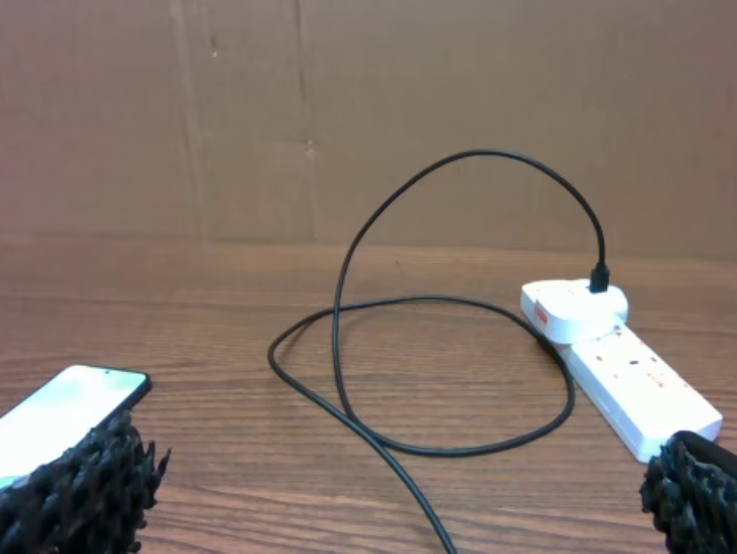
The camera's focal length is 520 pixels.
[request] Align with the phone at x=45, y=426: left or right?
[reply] left
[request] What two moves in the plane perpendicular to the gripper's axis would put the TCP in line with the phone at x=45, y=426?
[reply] left 0.251 m; down 0.169 m
